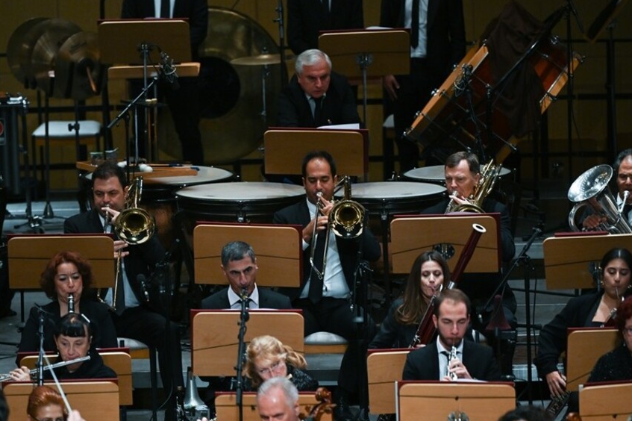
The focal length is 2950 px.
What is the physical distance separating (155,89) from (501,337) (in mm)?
4485

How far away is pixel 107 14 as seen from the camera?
24.1 metres

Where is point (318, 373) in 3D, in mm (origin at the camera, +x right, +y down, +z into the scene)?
(15, 807, 14615)

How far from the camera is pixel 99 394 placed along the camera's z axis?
11.9m

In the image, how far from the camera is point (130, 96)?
18109mm

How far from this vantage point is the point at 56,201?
21605 millimetres

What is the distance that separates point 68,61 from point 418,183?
4.10 meters

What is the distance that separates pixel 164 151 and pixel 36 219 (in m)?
1.54

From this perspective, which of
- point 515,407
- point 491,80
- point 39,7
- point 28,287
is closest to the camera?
point 515,407

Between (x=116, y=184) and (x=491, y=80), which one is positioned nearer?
(x=116, y=184)

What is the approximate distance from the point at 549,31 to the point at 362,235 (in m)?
3.26

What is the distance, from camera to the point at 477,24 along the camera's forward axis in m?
24.3

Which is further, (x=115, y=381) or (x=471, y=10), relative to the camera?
(x=471, y=10)

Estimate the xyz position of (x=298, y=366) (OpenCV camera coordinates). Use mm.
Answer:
(-76, 661, 12553)

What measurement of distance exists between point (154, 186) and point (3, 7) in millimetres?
8376

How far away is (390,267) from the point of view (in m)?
15.7

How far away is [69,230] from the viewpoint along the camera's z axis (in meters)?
14.9

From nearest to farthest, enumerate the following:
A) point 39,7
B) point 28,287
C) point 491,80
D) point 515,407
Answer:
point 515,407, point 28,287, point 491,80, point 39,7

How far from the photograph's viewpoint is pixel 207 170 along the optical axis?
1701 cm

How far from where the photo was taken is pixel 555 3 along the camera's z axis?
2434 centimetres

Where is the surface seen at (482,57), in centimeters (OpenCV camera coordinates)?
(97, -89, 1726)

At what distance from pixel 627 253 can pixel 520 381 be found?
4.87 feet

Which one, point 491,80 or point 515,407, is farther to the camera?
point 491,80
